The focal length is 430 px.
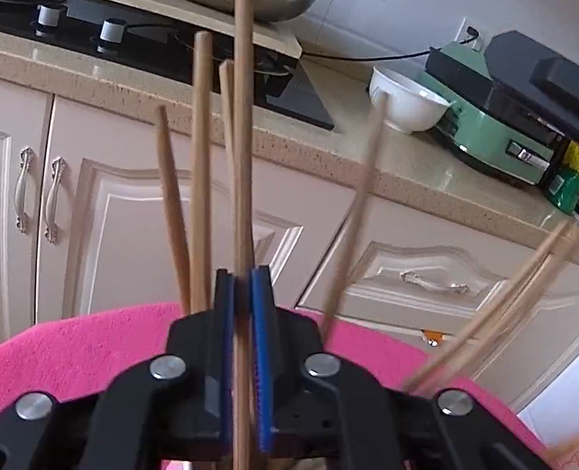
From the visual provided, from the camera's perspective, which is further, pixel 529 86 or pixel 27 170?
pixel 27 170

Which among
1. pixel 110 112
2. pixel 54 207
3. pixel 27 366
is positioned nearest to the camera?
pixel 27 366

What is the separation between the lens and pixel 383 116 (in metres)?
0.690

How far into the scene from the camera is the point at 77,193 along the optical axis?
0.518m

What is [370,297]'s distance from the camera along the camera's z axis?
0.669m

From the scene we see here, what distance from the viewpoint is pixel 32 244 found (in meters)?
0.563

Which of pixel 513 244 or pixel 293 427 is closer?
pixel 293 427

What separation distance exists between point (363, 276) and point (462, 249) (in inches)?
6.30

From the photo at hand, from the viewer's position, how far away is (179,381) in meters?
0.079

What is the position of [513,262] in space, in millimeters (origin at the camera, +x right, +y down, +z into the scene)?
(382, 57, 662)

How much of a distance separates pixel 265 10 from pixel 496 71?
0.567 metres

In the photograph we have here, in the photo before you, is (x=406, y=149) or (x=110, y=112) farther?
(x=406, y=149)

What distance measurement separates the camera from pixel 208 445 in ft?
0.234

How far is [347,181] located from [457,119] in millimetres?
329

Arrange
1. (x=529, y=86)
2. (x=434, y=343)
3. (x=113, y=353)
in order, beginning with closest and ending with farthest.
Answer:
(x=529, y=86) < (x=113, y=353) < (x=434, y=343)

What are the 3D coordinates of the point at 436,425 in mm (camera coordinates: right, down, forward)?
(28, 36, 72)

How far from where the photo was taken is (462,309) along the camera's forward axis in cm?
71.7

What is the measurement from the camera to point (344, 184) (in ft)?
1.767

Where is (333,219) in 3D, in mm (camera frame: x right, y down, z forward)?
(59, -20, 571)

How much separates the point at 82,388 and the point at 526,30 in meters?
1.275

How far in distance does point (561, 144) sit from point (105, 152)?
906mm

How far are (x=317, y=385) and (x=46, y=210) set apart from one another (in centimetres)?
54.4

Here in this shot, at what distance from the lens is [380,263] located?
2.068 feet
